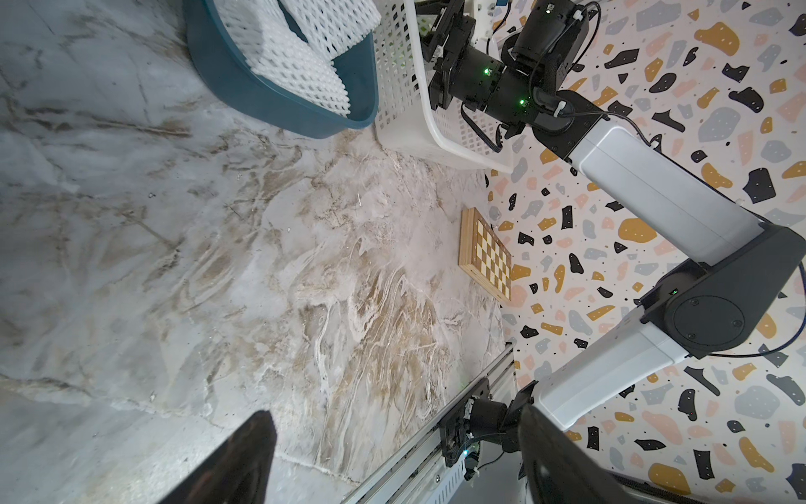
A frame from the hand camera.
can u tell if the white basket at (421, 132) is left or right of gripper -> right
need the TCP aimed at the white basket at (421, 132), camera frame up or down? -> up
Determine the axial distance between the fingertips and the white basket at (421, 132). Give it in inches. -> 11.5 inches
